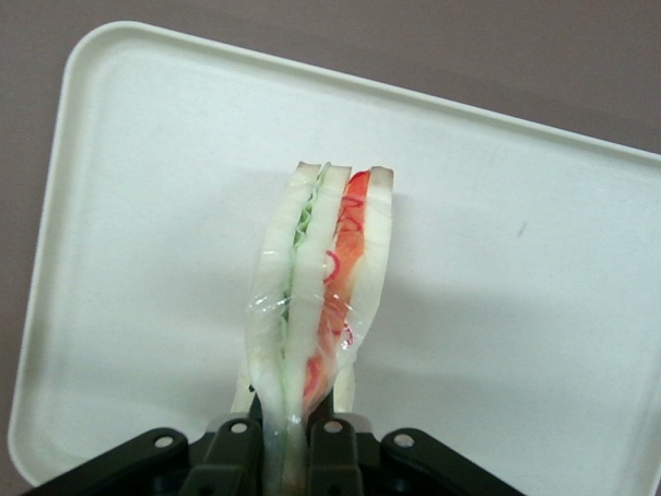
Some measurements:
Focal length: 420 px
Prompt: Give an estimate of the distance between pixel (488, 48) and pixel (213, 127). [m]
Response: 0.158

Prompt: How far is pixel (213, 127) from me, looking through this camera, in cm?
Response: 23.4

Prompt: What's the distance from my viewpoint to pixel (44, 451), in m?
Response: 0.245

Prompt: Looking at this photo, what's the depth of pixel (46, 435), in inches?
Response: 9.7

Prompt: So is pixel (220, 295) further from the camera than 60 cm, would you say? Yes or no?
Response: no

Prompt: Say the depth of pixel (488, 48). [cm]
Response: 23.6

